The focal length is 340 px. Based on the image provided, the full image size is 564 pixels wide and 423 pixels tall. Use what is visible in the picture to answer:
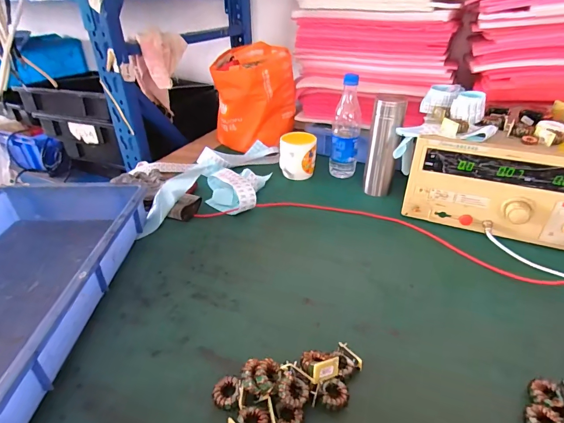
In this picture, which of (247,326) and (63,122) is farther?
(63,122)

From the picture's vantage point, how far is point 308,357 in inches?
15.50

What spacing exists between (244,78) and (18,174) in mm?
881

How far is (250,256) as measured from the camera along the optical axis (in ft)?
1.922

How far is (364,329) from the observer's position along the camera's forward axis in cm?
45.5

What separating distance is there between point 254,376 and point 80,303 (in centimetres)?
24.1

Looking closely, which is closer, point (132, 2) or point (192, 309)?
point (192, 309)

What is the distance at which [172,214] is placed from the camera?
2.178ft

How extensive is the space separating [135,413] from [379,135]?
23.65 inches

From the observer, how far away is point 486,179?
583mm

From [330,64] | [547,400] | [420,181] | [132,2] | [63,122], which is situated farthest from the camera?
[132,2]

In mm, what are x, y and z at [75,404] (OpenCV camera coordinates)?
(-225, 210, 374)

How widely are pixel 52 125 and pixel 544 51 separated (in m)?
1.262

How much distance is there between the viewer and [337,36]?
34.33 inches

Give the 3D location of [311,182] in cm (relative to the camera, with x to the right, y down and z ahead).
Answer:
(6.9, -6.8, 81.6)

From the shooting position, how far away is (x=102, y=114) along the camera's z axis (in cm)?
93.0

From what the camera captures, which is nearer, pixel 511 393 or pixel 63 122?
pixel 511 393

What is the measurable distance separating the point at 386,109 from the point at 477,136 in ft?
0.550

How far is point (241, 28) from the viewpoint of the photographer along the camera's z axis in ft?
3.773

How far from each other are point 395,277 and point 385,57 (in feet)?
1.879

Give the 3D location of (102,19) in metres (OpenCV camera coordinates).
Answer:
(-0.372, -0.396, 0.712)

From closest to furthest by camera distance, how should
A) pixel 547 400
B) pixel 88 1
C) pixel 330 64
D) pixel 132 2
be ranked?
pixel 547 400 < pixel 88 1 < pixel 330 64 < pixel 132 2

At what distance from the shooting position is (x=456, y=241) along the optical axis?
2.007 feet
